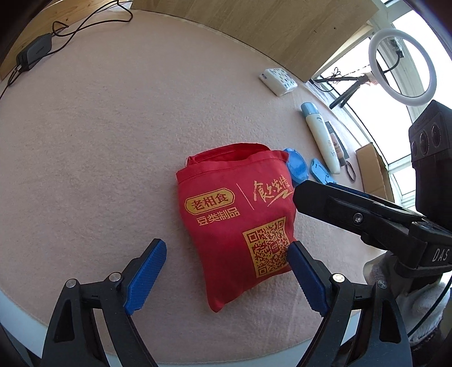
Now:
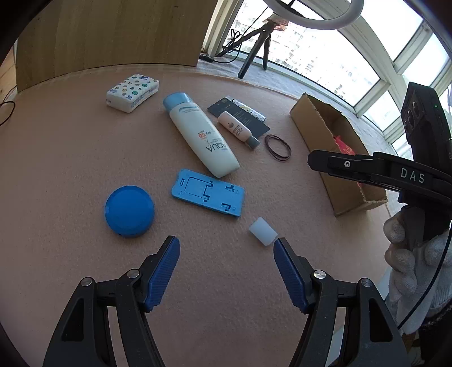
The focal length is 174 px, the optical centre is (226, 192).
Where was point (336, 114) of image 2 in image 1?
[383, 166]
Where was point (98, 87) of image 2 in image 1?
[243, 56]
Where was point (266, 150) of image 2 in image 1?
[345, 170]
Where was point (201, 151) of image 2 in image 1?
[327, 153]
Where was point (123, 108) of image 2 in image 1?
[275, 90]
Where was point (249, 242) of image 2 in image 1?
hidden
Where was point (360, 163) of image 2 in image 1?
moved
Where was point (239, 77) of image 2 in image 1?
[330, 107]
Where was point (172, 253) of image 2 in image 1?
on the gripper
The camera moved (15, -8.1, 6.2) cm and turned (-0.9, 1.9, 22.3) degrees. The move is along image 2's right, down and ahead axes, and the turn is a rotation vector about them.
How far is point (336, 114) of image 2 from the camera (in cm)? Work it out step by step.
In image 1: (383, 166)
Lens distortion: too large to triangulate
Estimated depth ≈ 36.3 cm
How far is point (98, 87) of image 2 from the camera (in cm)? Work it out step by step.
In image 1: (243, 56)
Lens distortion: too large to triangulate
Estimated depth ≈ 20.9 cm
